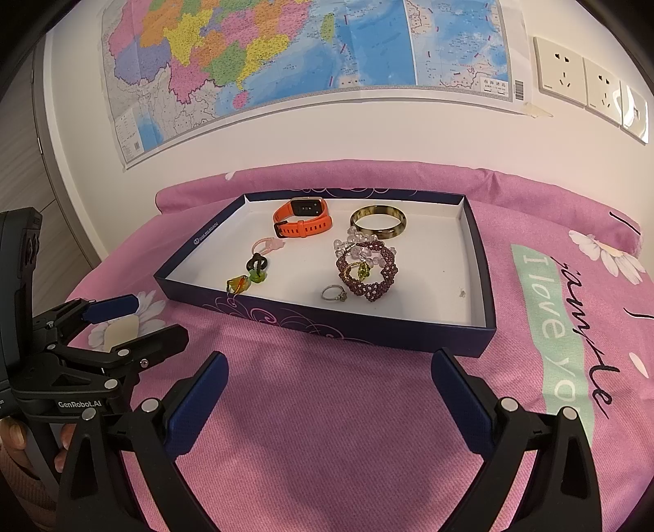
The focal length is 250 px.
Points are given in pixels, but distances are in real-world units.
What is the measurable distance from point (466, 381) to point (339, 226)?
0.226 m

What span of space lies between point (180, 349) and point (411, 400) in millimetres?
143

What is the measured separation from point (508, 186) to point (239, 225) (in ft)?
1.234

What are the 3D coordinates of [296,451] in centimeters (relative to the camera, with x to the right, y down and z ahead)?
(-1.7, 9.3, 11.5)

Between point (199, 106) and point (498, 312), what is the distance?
0.545m

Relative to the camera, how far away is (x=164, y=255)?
0.998 feet

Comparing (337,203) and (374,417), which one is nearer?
(374,417)

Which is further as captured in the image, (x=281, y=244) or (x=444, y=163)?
(x=444, y=163)

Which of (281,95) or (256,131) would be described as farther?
(256,131)

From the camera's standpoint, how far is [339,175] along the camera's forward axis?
345 millimetres

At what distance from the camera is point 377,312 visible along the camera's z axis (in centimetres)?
18.0

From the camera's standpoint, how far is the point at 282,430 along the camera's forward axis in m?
0.126

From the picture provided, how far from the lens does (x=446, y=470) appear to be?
3.62 inches

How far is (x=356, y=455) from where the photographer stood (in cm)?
11.0

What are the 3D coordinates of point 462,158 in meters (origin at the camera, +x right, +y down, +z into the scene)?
(0.186, -0.173, 0.281)

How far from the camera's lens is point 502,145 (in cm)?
24.2

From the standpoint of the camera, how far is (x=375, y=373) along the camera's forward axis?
146 millimetres

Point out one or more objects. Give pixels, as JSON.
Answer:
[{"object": "coloured map", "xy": [286, 61]}]
